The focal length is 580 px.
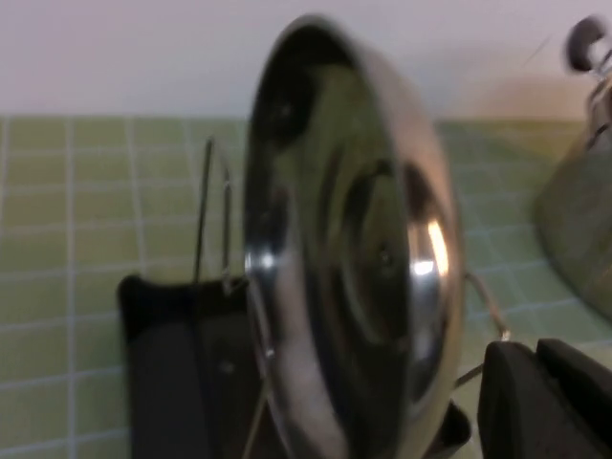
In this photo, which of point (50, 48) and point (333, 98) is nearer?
point (333, 98)

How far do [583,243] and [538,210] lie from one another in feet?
0.253

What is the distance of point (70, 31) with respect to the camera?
0.471m

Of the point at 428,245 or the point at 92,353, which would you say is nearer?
the point at 428,245

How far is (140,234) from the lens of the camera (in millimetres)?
461

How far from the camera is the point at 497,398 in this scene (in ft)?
0.330

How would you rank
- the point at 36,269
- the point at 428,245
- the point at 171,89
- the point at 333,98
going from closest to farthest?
the point at 428,245
the point at 333,98
the point at 36,269
the point at 171,89

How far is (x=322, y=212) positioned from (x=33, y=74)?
0.306 metres

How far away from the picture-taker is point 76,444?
0.343 metres

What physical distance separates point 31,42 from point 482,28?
41.2 centimetres

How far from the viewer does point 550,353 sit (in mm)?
103

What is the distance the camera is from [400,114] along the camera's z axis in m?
0.212

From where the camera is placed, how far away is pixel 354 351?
0.325 m

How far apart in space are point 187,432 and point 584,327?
13.31 inches

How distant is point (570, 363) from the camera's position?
99 millimetres

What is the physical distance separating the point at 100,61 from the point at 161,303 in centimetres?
23.1

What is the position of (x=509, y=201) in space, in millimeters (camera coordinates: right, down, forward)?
(209, -37, 588)

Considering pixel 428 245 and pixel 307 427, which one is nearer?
pixel 428 245

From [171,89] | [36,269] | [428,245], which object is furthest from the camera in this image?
[171,89]

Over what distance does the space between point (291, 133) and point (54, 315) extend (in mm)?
208

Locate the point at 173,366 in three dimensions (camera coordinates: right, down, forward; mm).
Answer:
(-87, 88, 392)

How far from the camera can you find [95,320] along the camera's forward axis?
1.317 ft

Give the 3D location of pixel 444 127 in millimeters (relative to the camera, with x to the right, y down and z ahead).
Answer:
(160, -124, 656)
